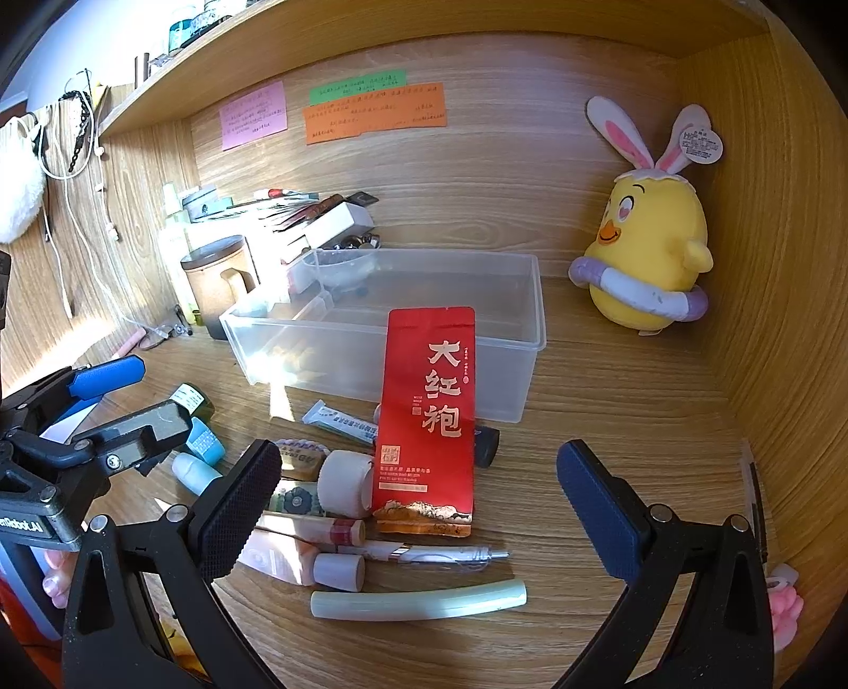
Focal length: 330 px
Hey, which is nearer the camera, the red tea pouch or the yellow chick plush?
Answer: The red tea pouch
What's the minimum gripper opening that fits around the red tea pouch?
Answer: 53 mm
Q: distance between the yellow chick plush @ (646, 257) and the red tea pouch @ (425, 436)?
Answer: 251 mm
